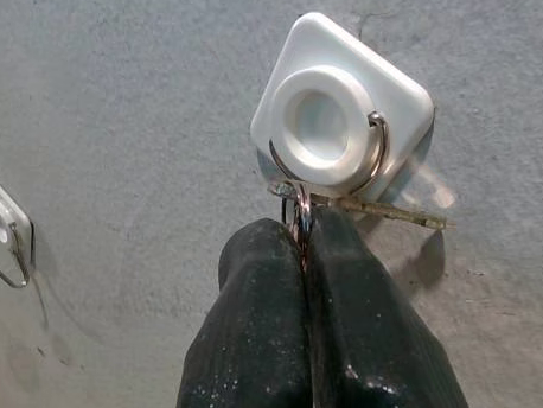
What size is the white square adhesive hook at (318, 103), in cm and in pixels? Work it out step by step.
True size ≈ 4.3 cm
Edges: (272, 72), (404, 163)
Size in the image = √((404 - 272)² + (163 - 72)²) = 160 px
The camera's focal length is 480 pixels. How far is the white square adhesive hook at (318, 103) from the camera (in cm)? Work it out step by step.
Distance = focal length × true size / size in the image = 480 × 4.3 / 160 = 12.9 cm
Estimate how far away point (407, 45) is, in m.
0.11
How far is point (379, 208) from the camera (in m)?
0.12
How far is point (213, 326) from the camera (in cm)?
6.7
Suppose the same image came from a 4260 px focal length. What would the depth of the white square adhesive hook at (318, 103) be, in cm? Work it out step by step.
Distance = focal length × true size / size in the image = 4260 × 4.3 / 160 = 114.5 cm
